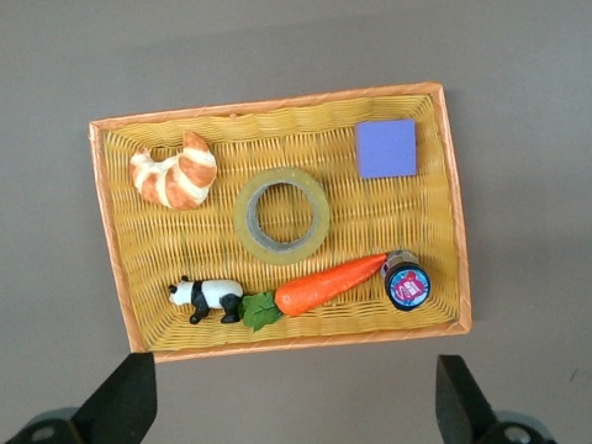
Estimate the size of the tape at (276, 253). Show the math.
Physical span ≈ 11.2 cm
Edges: (281, 168), (281, 264)
Apparent span = 264 - 168 = 96 px
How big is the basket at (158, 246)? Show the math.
Physical span ≈ 40.1 cm
Edges: (108, 244), (460, 205)
Apparent span = sqrt((460 - 108)^2 + (244 - 205)^2) = 354 px
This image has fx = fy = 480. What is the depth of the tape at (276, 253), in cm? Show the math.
Distance from the camera = focal length * physical span / apparent span = 480 * 11.2 / 96 = 56.0 cm
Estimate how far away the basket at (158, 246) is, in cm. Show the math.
Distance from the camera = focal length * physical span / apparent span = 480 * 40.1 / 354 = 54.4 cm
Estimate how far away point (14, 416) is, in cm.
63.5
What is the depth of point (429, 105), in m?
0.54
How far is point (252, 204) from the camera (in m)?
0.56
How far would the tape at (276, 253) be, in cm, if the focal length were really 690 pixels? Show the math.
Distance from the camera = focal length * physical span / apparent span = 690 * 11.2 / 96 = 80.5 cm
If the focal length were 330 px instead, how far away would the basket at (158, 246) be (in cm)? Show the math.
Distance from the camera = focal length * physical span / apparent span = 330 * 40.1 / 354 = 37.4 cm
